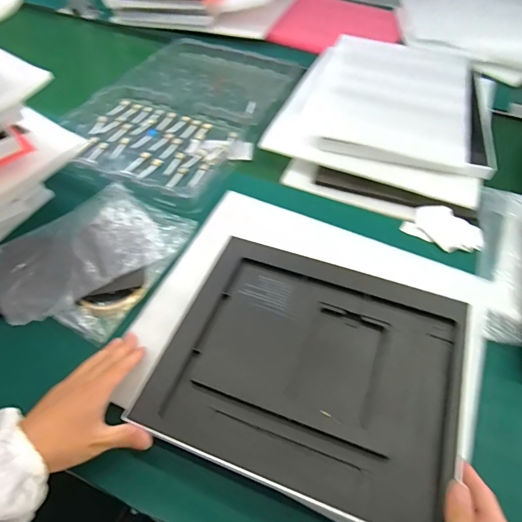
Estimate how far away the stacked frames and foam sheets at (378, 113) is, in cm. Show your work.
Edges: (284, 105), (496, 168)
Real size ≈ 37.9 cm
Apparent size = √((496 - 284)² + (168 - 105)²) = 221 px
Focal length ≈ 400 px
Depth = focal length · real size / apparent size = 400 · 37.9 / 221 = 68.6 cm
